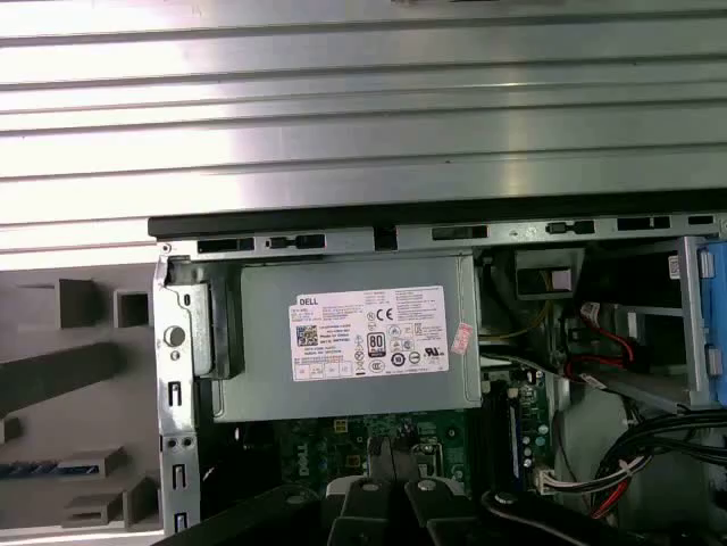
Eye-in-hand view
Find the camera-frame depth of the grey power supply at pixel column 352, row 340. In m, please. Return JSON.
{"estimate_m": 0.223}

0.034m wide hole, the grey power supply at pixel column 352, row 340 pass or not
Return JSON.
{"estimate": false}

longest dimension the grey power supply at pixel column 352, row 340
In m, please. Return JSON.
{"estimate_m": 0.110}

